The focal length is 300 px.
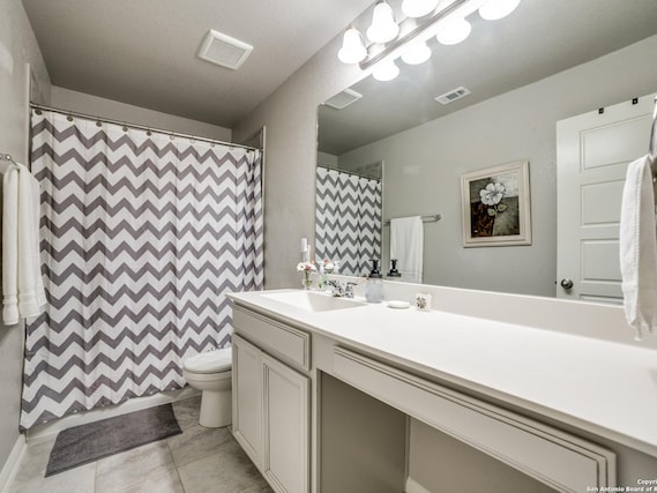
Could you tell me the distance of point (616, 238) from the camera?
907mm

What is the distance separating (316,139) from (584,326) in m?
1.60

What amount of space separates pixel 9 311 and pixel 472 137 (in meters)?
2.07

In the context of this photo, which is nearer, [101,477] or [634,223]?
[634,223]

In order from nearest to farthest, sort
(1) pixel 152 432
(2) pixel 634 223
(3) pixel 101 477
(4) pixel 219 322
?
1. (2) pixel 634 223
2. (3) pixel 101 477
3. (1) pixel 152 432
4. (4) pixel 219 322

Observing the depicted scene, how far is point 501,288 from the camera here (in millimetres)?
1132

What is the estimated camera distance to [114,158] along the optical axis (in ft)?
6.46

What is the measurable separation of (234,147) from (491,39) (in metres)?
1.87

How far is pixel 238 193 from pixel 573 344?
7.36 ft

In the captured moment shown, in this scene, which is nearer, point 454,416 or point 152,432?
point 454,416

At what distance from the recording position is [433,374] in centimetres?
66

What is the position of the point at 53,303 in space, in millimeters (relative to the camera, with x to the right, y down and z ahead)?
(-1669, 343, 1759)

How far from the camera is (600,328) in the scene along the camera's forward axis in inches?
35.4

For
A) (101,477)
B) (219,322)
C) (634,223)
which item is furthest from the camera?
(219,322)

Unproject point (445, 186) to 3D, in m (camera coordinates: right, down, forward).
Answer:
(0.50, -0.26, 1.33)

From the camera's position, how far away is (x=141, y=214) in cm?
206

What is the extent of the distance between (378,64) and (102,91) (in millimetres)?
2294

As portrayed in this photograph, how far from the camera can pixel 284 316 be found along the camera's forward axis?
113cm

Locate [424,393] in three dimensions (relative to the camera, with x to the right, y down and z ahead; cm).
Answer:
(22, 35, 72)

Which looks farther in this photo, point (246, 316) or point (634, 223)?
point (246, 316)

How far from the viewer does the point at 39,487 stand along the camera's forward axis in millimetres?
1351

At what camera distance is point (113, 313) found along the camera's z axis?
6.36 ft

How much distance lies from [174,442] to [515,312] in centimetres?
189
